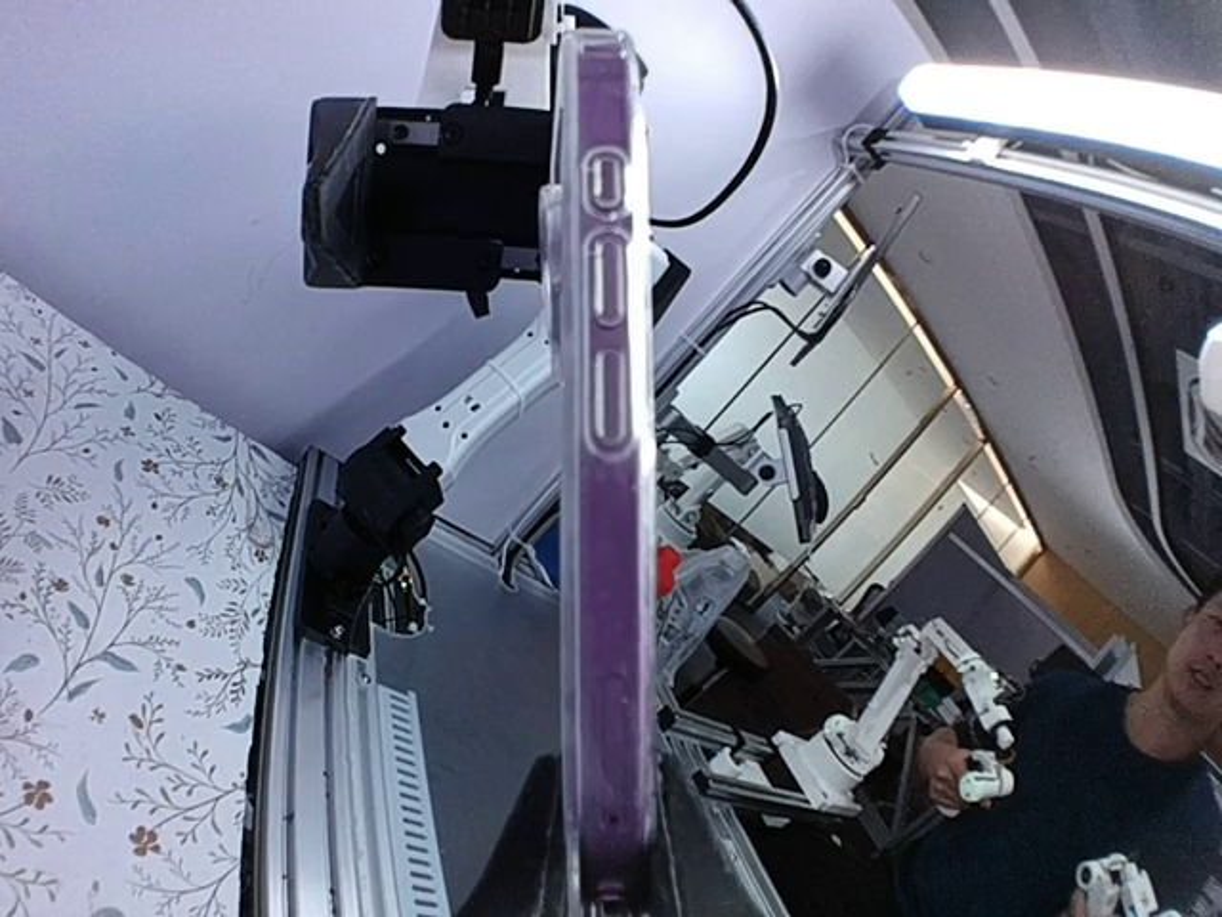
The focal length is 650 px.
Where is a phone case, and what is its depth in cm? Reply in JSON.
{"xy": [596, 201], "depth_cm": 7.7}
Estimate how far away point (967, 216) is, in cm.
309.8
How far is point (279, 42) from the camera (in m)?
0.502
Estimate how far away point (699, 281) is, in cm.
78.8
